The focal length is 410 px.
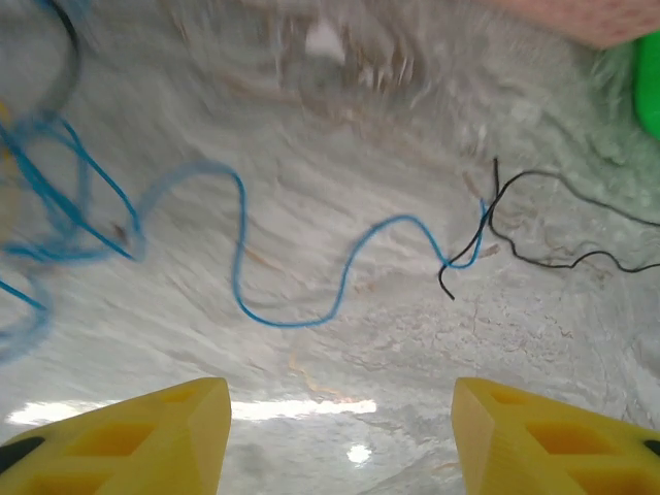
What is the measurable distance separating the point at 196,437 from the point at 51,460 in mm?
23

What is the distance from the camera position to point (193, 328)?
0.187 meters

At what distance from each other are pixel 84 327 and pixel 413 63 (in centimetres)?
20.7

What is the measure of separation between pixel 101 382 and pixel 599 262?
1.009 feet

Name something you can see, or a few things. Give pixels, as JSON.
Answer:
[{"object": "black strand", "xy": [549, 266]}]

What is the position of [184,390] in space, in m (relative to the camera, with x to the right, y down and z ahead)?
(-0.031, 0.029, 0.083)

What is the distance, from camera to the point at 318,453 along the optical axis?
0.695ft

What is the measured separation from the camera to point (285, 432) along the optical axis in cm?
20.5

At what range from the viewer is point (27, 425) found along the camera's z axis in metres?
0.166

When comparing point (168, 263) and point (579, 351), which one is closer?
point (168, 263)

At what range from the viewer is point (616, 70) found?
0.274 metres

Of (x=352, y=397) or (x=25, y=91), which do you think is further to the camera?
(x=352, y=397)

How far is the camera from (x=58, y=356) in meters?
0.168

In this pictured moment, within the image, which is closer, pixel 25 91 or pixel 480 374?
pixel 25 91

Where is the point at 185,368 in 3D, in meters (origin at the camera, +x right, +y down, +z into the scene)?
(-0.069, 0.056, 0.187)

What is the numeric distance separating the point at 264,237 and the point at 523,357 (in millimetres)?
183

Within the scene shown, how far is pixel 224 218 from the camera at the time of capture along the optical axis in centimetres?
18.9

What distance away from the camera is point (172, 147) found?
18.0 centimetres
